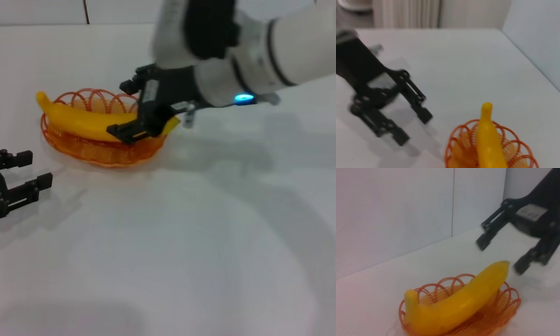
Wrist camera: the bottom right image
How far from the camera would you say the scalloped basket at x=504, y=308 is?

around 305mm

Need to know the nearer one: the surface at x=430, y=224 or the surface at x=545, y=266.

the surface at x=545, y=266

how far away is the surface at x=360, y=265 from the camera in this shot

around 456mm

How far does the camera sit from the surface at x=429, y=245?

around 614mm

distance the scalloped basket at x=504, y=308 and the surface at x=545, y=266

around 255mm

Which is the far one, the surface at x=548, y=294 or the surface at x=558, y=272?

the surface at x=558, y=272

